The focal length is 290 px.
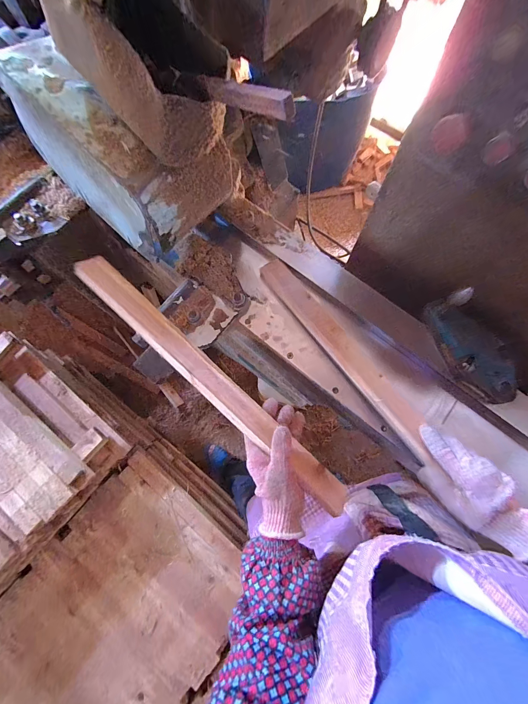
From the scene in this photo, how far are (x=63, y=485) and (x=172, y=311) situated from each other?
1.705 feet

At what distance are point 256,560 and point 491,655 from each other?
0.238 m

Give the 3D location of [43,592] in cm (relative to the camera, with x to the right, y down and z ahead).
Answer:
(-58.3, 63.4, 75.8)

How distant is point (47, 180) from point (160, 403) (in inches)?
36.41

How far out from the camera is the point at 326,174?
1.685 metres

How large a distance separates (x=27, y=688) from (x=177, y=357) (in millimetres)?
985

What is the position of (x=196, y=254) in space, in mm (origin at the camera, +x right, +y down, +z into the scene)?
(-128, -186, 548)

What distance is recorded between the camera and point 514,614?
17.3 cm

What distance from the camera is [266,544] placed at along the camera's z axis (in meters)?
0.349

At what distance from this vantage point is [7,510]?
654 millimetres

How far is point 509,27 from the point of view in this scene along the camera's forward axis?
0.272 meters

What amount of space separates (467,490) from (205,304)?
48.6 cm

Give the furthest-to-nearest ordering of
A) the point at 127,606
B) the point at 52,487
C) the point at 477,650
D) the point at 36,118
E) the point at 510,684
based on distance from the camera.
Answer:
the point at 127,606, the point at 52,487, the point at 36,118, the point at 477,650, the point at 510,684

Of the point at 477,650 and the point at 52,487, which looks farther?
the point at 52,487

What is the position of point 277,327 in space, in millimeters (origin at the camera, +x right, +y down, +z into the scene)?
(26, -46, 535)

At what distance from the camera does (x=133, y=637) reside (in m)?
0.729

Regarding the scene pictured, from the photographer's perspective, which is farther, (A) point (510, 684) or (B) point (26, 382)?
(B) point (26, 382)

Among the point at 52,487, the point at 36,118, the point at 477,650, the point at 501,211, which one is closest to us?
the point at 477,650

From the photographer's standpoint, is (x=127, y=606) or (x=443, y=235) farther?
(x=127, y=606)

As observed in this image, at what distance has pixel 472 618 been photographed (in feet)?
0.640

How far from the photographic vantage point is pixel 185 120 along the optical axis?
1.094 feet

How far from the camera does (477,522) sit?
37.3 centimetres
